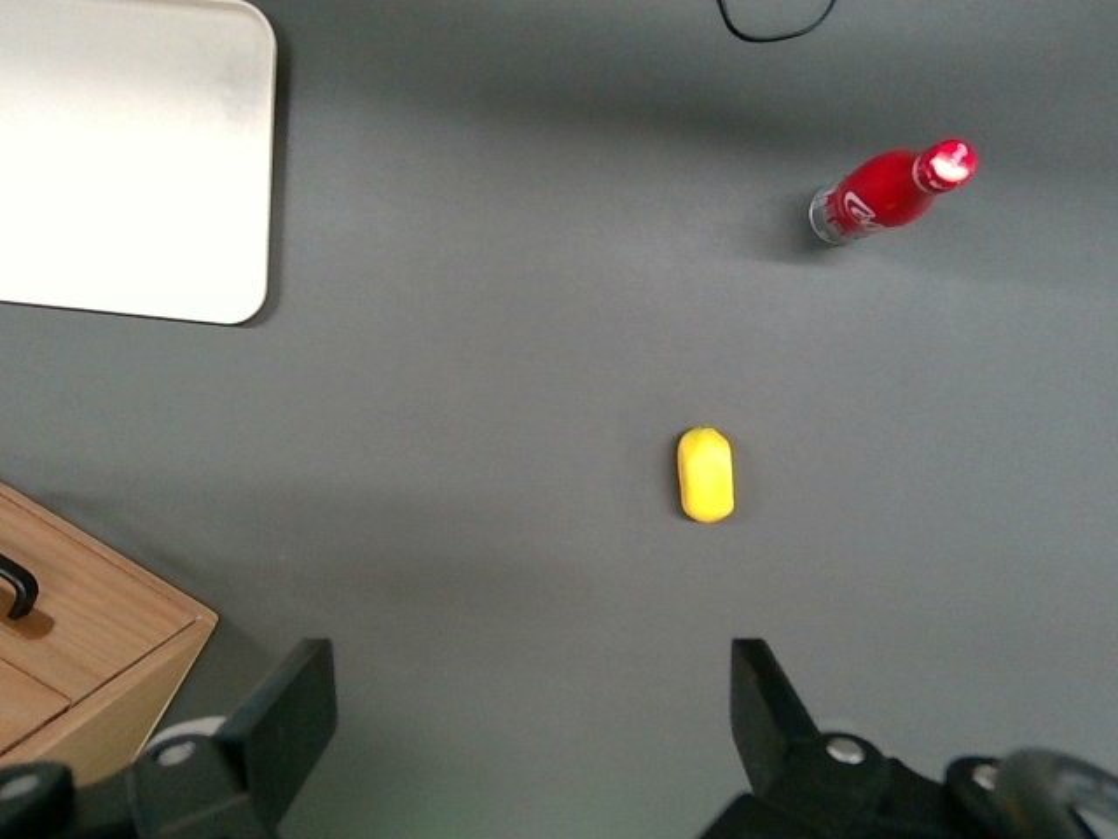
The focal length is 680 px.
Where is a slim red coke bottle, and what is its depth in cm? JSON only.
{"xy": [891, 191], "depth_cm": 43.5}
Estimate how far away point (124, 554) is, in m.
0.63
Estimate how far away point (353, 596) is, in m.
0.63
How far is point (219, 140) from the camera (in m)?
0.57
